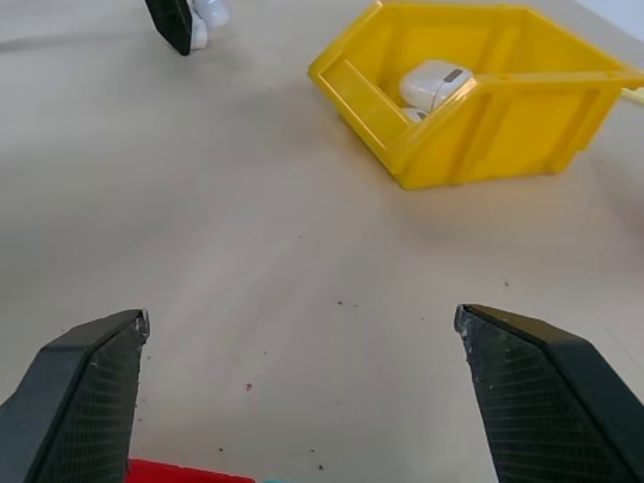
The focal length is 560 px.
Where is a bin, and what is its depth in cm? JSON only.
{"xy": [535, 102], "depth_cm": 32.6}
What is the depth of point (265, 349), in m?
0.247
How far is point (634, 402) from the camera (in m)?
0.066
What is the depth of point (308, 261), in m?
0.292
